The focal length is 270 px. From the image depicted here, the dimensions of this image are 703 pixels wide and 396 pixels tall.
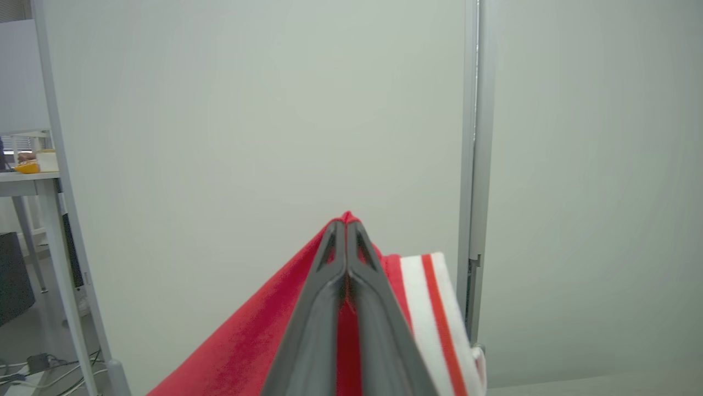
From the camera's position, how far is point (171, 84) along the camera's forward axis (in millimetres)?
583

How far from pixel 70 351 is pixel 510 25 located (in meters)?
1.934

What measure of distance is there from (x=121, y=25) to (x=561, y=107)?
100.8 cm

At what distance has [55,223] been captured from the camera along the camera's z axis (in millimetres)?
762

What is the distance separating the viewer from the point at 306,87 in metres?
0.600

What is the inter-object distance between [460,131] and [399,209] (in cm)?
23.3

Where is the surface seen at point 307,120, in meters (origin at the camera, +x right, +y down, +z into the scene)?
(-0.105, -0.199, 0.615)

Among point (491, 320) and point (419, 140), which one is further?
point (491, 320)

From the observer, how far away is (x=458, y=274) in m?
0.699

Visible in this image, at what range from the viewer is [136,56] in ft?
1.857

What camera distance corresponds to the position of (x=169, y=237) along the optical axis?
65.4 centimetres

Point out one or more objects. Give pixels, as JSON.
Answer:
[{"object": "garment", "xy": [241, 346]}]

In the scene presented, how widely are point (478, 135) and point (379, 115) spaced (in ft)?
0.793

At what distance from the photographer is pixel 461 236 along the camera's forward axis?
69.2 centimetres

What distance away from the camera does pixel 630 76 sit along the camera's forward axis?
61.8 centimetres

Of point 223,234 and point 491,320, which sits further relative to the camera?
point 491,320

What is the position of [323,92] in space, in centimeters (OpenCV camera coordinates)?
(-6.7, -25.9, 60.4)
